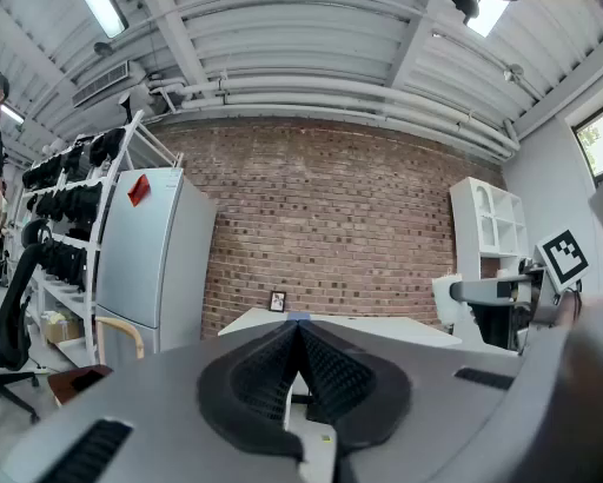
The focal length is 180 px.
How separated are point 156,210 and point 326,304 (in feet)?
4.17

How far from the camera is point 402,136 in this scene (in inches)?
61.55

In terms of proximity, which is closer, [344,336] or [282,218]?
[344,336]

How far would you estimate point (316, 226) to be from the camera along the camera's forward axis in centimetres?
139.7

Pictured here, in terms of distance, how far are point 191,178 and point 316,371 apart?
6.007 ft

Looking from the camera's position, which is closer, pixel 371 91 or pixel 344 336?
pixel 344 336

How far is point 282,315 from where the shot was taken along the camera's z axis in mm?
1188

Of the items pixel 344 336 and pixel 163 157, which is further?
pixel 163 157

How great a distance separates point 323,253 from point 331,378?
1300 mm

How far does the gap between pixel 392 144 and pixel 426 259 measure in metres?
1.15

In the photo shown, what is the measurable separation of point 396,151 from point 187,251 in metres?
1.97

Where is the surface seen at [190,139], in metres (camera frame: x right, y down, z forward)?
(-1.161, -1.067, 1.517)

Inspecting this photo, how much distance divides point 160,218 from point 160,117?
165.6 centimetres

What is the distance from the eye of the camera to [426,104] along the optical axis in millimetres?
1128

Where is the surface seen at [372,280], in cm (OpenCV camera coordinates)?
(56.1, 31.3, 134.3)

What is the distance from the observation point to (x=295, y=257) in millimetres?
1358

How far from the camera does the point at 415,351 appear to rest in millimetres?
66

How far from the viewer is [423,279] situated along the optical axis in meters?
1.35

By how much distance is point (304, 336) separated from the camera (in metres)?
0.10

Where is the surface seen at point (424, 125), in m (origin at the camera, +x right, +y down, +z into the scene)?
(1.269, -1.175, 1.422)

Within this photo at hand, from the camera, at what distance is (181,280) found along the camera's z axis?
94.1cm

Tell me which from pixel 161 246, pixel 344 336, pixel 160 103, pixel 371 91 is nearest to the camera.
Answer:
pixel 344 336

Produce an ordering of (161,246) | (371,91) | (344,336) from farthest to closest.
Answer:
1. (371,91)
2. (161,246)
3. (344,336)
